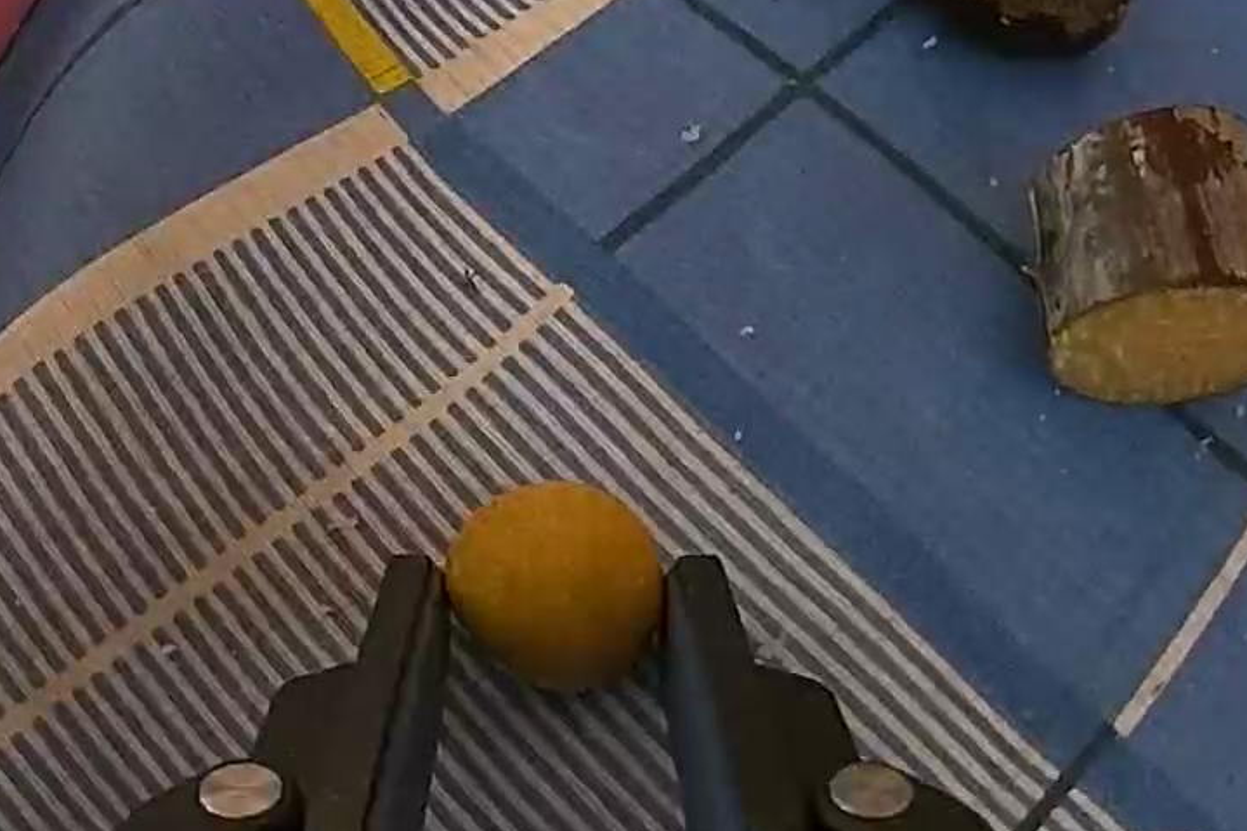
[request] Camera directions only: what left/right, up/down and forward/back move takes the blue plaid cloth at pixel (483, 104) to the small yellow fruit at pixel (550, 566)? (in cm) Round it.
[reply] 1 right, 6 down and 5 back
[request] Is the small yellow fruit at pixel (550, 566) less than 1 centimetre wide from edge to edge? Write 1 for yes and 0 for no.
[reply] 0
